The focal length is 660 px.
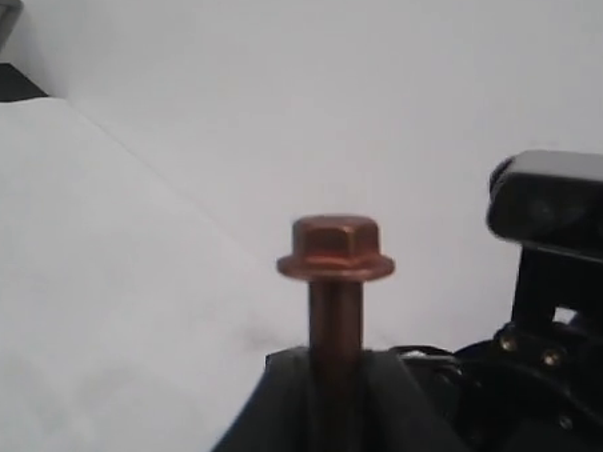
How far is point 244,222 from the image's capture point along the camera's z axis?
0.700 metres

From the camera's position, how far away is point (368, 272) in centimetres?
10.2

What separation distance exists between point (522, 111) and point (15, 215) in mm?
436

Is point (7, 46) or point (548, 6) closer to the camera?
point (548, 6)

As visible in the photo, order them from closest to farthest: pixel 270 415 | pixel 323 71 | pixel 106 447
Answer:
pixel 270 415 → pixel 106 447 → pixel 323 71

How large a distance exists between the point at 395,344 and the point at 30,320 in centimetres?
35.7

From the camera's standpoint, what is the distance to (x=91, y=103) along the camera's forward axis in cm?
72.7

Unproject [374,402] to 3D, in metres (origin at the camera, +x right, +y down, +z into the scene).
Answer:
(0.011, 0.026, 0.096)

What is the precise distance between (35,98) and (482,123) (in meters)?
0.467

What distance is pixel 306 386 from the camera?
10.3cm

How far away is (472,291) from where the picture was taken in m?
0.634

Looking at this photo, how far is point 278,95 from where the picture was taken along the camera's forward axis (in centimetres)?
65.1

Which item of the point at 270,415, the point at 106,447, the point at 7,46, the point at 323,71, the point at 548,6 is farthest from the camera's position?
the point at 7,46

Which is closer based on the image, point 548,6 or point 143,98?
point 548,6

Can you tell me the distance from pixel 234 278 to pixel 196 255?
0.142 ft

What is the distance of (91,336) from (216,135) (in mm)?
270

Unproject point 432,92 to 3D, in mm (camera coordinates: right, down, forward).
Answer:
(120, -122, 599)

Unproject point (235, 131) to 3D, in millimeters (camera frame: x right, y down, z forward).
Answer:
(-68, -97, 677)

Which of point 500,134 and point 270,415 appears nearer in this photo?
point 270,415

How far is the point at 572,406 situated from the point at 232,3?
54.9 cm

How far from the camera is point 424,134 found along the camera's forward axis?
0.611 m

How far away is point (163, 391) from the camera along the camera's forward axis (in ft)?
1.605

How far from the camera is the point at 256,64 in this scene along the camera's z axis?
0.650 metres
